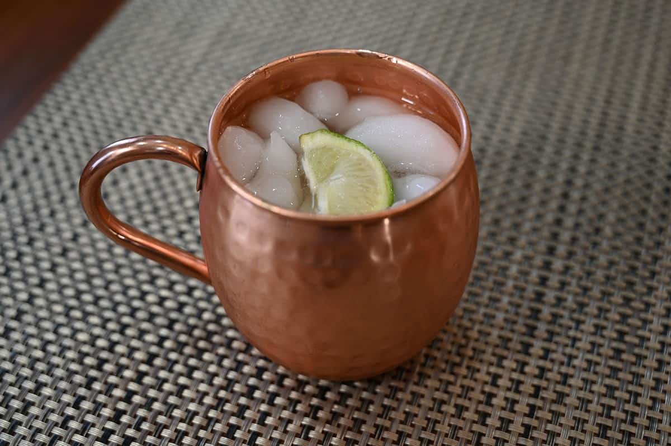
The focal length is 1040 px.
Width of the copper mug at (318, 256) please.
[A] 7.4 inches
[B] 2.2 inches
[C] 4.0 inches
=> C
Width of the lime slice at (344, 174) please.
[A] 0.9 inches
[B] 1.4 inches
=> B
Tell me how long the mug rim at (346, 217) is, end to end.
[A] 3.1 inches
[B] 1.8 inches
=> A
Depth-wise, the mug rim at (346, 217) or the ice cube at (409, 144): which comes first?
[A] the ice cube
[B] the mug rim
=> B
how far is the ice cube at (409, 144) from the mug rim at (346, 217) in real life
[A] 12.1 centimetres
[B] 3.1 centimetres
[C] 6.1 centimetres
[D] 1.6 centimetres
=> C
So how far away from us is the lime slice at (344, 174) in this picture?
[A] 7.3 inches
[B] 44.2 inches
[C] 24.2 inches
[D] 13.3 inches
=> D
